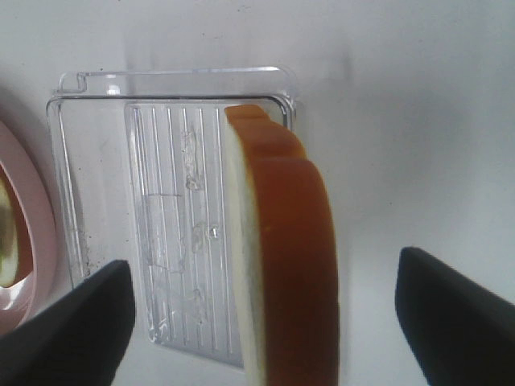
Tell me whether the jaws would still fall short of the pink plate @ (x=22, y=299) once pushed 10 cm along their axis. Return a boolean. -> True
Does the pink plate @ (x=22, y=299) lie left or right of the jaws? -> left
